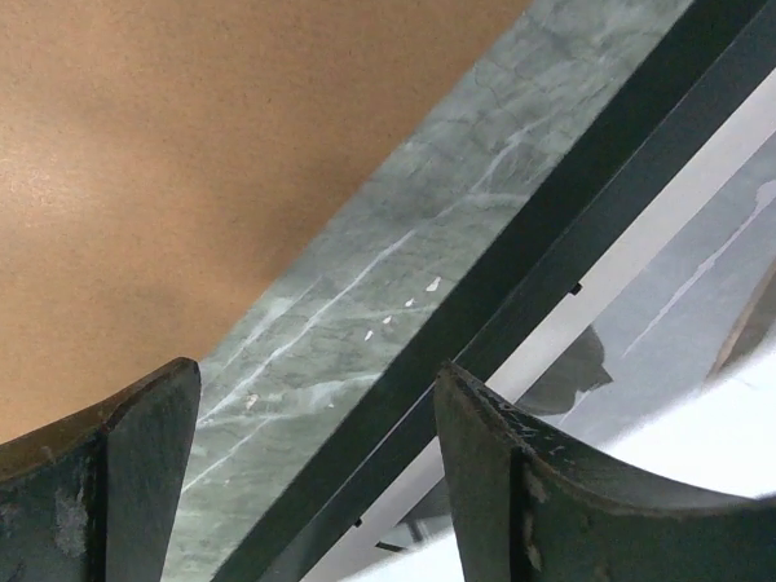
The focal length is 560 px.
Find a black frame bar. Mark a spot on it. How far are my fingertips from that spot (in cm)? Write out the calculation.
Where the fingertips would meet: pixel (314, 369), depth ≈ 14.9 cm
Black frame bar: pixel (740, 27), depth ≈ 15.3 cm
Ahead = object depth - fingertip depth = 15.3 - 14.9 = 0.4 cm
Right of the fingertips ≈ 11.8 cm
Down from the fingertips ≈ -9.4 cm
Total distance = sqrt(ahead^2 + right^2 + down^2) = sqrt(0.4^2 + 11.8^2 + (-9.4)^2) = 15.1 cm
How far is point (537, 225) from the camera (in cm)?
18.4
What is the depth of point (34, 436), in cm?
9.2
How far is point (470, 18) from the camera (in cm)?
15.8
